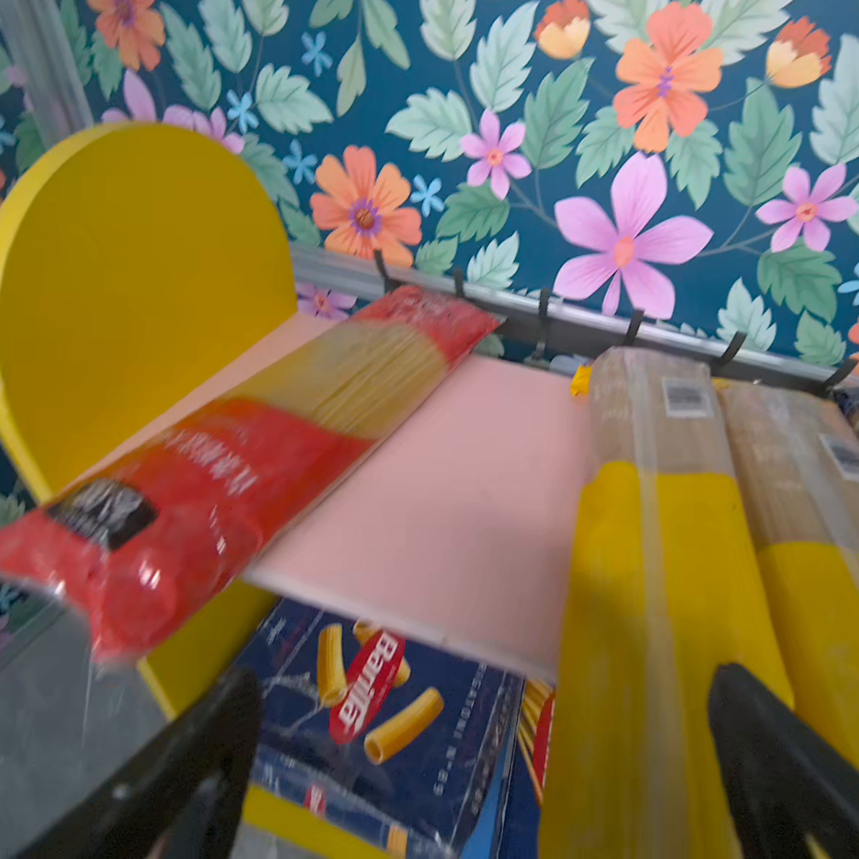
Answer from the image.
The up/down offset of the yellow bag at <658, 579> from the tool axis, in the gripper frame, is 4.4 centimeters down.
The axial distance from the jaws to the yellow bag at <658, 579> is 7.0 centimeters.
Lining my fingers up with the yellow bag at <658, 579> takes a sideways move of 6.6 centimeters right.
